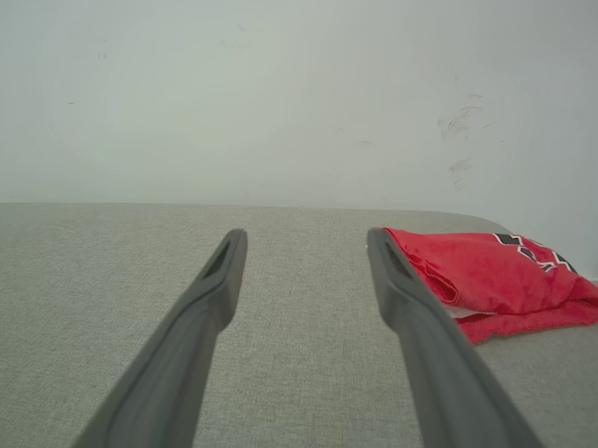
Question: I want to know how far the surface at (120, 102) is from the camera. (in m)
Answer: The camera is 0.648 m from the surface at (120, 102).

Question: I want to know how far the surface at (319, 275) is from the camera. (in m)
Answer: The camera is 0.344 m from the surface at (319, 275).

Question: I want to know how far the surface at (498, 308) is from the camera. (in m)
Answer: The camera is 0.272 m from the surface at (498, 308).

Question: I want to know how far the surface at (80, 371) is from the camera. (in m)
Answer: The camera is 0.237 m from the surface at (80, 371).

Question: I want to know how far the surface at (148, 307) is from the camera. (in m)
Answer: The camera is 0.298 m from the surface at (148, 307).

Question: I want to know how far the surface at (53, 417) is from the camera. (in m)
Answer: The camera is 0.208 m from the surface at (53, 417).

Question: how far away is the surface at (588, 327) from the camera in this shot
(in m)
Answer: Close to 0.282 m.

